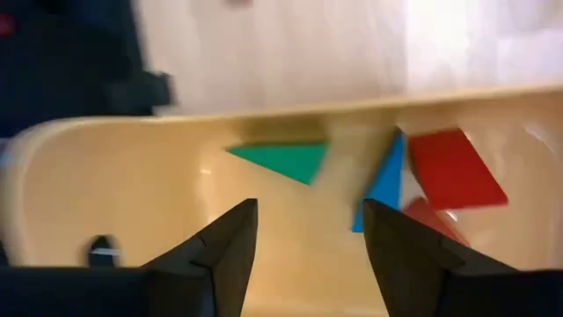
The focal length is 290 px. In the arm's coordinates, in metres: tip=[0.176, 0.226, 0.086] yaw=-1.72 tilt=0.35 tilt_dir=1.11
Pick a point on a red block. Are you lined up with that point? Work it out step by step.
Red block: pixel (456, 180)
Going straight down, the gripper lands at: (344, 156)
Gap right in the picture ≈ 0.058 m
Gap up in the picture ≈ 0.003 m
Picture right, in the arm's axes = (cos(yaw), sin(yaw)) = (cos(-1.72), sin(-1.72)) = (-0.149, -0.989)
Picture up, in the arm's axes = (-sin(yaw), cos(yaw)) = (0.989, -0.149)
Move = gap right × picture right + gap up × picture up = 0.058 × (-0.149, -0.989) + 0.003 × (0.989, -0.149) = (-0.006, -0.058) m
New position = tip + move = (0.176, 0.226) + (-0.006, -0.058) = (0.170, 0.168) m
Length of the move = √((-0.006)² + (-0.058)²) = 0.058 m
Lined up (within 0.02 m)? 0.058 ≥ 0.02, so no
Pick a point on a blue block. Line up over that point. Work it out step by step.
Blue block: pixel (383, 192)
Going straight down, the gripper lands at: (344, 156)
Gap right in the picture ≈ 0.027 m
Gap up in the picture ≈ -0.017 m
Picture right, in the arm's axes = (cos(yaw), sin(yaw)) = (cos(-1.72), sin(-1.72)) = (-0.149, -0.989)
Picture up, in the arm's axes = (-sin(yaw), cos(yaw)) = (0.989, -0.149)
Move = gap right × picture right + gap up × picture up = 0.027 × (-0.149, -0.989) + (-0.017) × (0.989, -0.149) = (-0.021, -0.024) m
New position = tip + move = (0.176, 0.226) + (-0.021, -0.024) = (0.155, 0.202) m
Length of the move = √((-0.021)² + (-0.024)²) = 0.032 m
Lined up before the move (within 0.02 m)? 0.032 ≥ 0.02, so no
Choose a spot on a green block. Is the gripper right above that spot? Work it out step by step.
Green block: pixel (294, 159)
Going straight down, the gripper lands at: (344, 156)
Gap right in the picture ≈ -0.026 m
Gap up in the picture ≈ 0.001 m
Picture right, in the arm's axes = (cos(yaw), sin(yaw)) = (cos(-1.72), sin(-1.72)) = (-0.149, -0.989)
Picture up, in the arm's axes = (-sin(yaw), cos(yaw)) = (0.989, -0.149)
Move = gap right × picture right + gap up × picture up = -0.026 × (-0.149, -0.989) + 0.001 × (0.989, -0.149) = (0.005, 0.026) m
New position = tip + move = (0.176, 0.226) + (0.005, 0.026) = (0.181, 0.252) m
Length of the move = √(0.005² + 0.026²) = 0.026 m
Lined up (within 0.02 m)? 0.026 ≥ 0.02, so no
